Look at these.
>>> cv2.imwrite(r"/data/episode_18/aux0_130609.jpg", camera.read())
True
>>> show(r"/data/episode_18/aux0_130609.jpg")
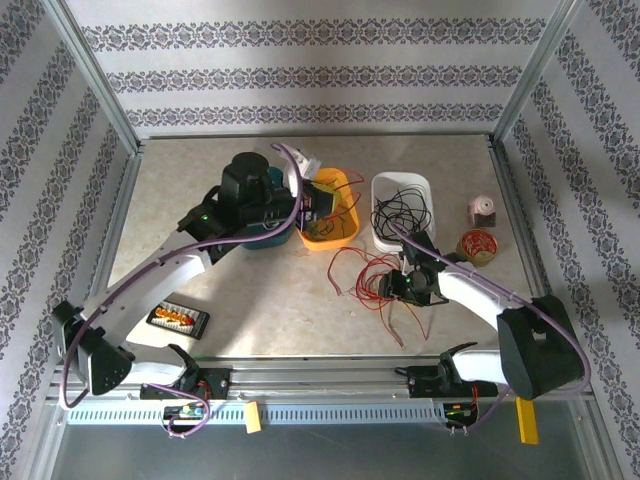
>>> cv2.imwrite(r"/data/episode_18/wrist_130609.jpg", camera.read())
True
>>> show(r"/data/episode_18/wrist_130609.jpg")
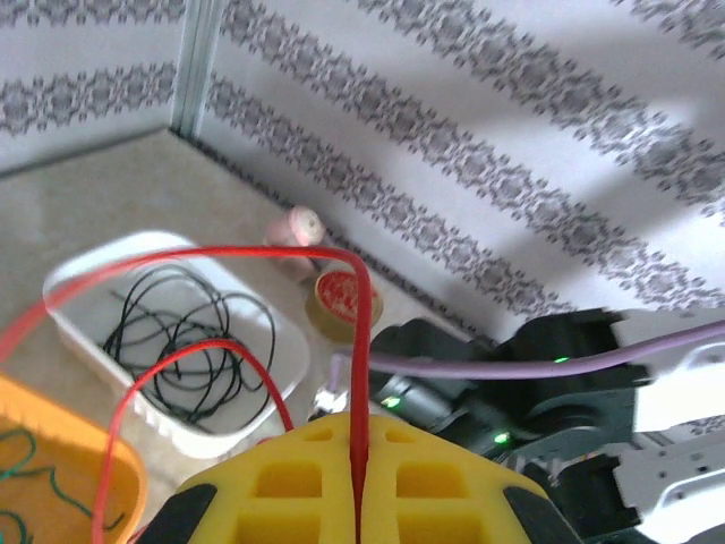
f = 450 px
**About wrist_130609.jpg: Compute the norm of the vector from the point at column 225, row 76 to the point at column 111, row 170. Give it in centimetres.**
24.7

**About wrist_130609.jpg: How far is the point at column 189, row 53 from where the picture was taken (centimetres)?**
71.3

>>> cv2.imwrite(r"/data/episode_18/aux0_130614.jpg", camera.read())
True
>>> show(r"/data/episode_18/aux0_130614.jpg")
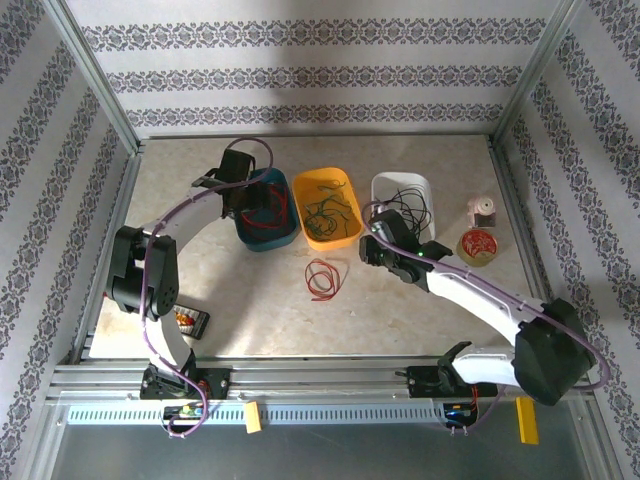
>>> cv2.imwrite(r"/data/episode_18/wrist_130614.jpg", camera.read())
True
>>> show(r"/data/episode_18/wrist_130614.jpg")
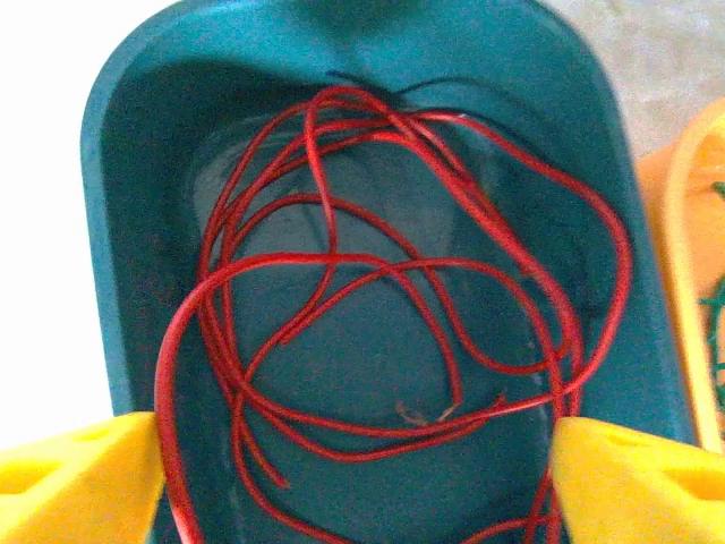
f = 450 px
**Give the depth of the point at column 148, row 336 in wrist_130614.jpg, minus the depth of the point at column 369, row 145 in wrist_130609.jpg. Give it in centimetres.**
-55.0

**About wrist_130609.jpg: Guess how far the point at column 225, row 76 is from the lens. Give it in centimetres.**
73.5

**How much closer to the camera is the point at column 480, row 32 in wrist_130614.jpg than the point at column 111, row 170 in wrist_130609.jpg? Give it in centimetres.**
47.7

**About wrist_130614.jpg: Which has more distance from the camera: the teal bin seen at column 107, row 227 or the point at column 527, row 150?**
point at column 527, row 150

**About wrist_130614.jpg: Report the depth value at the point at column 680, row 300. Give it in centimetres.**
14.3

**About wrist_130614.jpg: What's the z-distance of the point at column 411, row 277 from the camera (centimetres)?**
19.4

